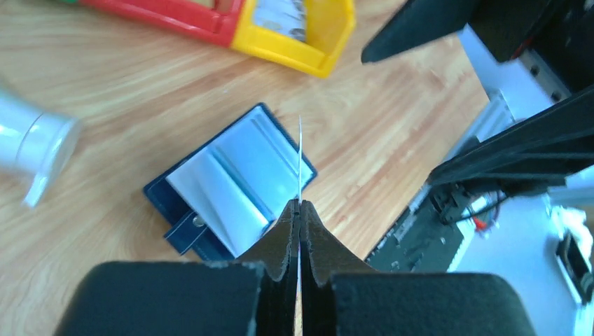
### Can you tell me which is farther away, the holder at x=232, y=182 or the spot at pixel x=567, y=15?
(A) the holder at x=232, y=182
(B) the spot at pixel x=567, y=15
A

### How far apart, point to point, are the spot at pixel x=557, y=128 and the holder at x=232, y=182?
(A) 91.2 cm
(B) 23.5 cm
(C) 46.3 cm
B

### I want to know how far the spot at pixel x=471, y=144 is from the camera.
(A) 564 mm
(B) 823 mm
A

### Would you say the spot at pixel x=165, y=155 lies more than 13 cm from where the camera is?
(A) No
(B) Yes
B

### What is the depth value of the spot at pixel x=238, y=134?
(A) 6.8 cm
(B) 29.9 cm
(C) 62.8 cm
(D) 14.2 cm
B

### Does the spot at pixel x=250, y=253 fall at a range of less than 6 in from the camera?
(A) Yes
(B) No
A

